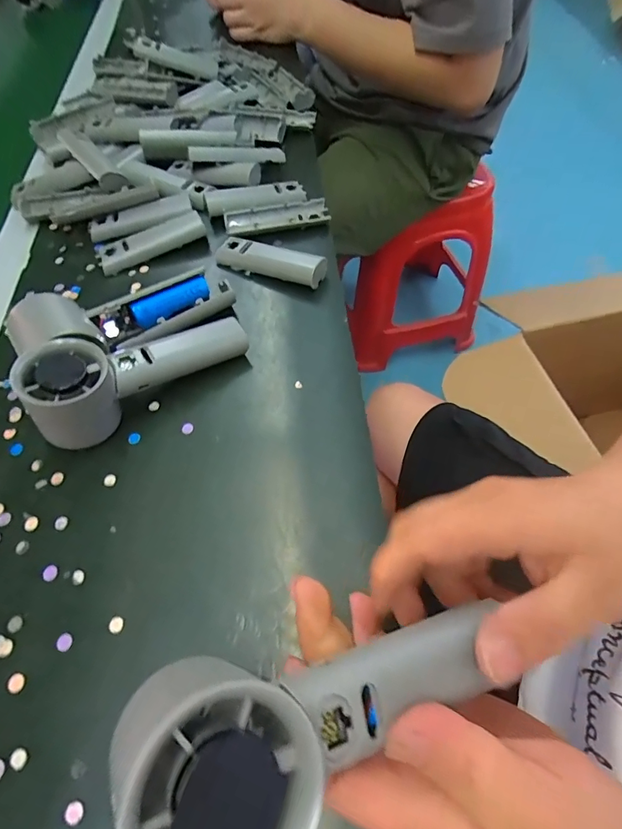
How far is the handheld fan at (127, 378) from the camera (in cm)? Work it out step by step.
Edges: (40, 434), (234, 318)
True size ≈ 16.9 cm
Size in pixels = √((234 - 40)² + (434 - 318)²) = 226 px
Focal length ≈ 440 px
Distance = focal length × true size / size in pixels = 440 × 16.9 / 226 = 32.9 cm
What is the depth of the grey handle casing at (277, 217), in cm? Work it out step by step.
Edges: (225, 227), (328, 211)
True size ≈ 10.6 cm
Size in pixels = √((328 - 225)² + (227 - 211)²) = 104 px
Distance = focal length × true size / size in pixels = 440 × 10.6 / 104 = 44.8 cm
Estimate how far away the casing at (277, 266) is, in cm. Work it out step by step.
Edges: (218, 248), (326, 275)
True size ≈ 10.4 cm
Size in pixels = √((326 - 218)² + (275 - 248)²) = 111 px
Distance = focal length × true size / size in pixels = 440 × 10.4 / 111 = 41.2 cm
